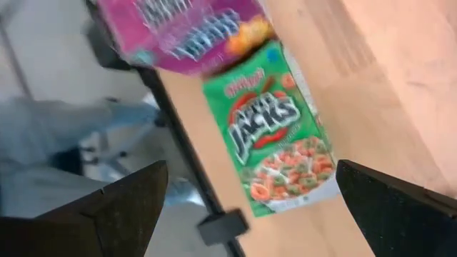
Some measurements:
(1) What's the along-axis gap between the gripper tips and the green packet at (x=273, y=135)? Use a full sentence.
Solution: The approach-axis offset between the TCP and the green packet at (x=273, y=135) is 0.060 metres.
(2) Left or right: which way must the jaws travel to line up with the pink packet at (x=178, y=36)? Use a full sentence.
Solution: The pink packet at (x=178, y=36) is positioned to the gripper's left.
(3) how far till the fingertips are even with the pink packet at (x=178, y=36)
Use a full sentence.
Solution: Along where the gripper points, the separation between its tips and the pink packet at (x=178, y=36) is 0.034 metres.
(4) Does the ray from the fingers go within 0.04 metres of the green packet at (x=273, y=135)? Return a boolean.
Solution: True
